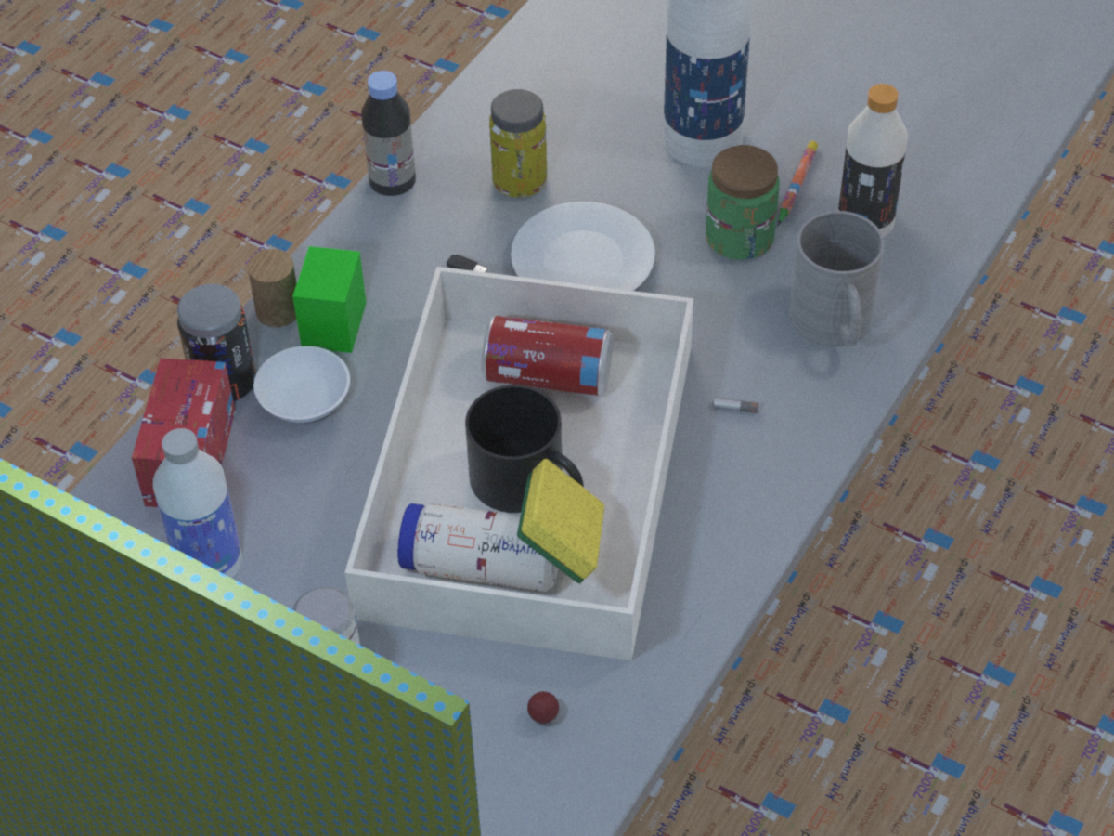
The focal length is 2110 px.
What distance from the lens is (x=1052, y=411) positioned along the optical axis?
304.1 cm

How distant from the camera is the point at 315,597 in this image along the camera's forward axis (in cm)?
179.5

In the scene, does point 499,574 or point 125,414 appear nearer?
point 499,574

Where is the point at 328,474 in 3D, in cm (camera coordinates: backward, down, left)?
(-204.9, 5.5, 22.2)

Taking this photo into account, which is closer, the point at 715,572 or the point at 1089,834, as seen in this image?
the point at 715,572

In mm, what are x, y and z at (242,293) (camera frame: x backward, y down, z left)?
(-3210, -189, 478)

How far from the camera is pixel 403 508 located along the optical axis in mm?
2017

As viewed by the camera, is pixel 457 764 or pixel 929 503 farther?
pixel 929 503

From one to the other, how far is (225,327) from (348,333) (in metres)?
0.148

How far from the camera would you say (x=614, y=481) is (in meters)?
2.034

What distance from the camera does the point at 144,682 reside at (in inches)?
59.51

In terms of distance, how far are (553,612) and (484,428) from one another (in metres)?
0.238

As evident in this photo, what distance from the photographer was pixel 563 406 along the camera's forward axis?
2094 millimetres

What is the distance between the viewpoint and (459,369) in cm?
212.7

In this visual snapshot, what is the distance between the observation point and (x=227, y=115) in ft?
11.361

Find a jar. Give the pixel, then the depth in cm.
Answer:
[471,547], 191.4 cm

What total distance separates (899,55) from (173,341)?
124.8 cm

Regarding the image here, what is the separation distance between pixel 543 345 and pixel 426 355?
123 millimetres
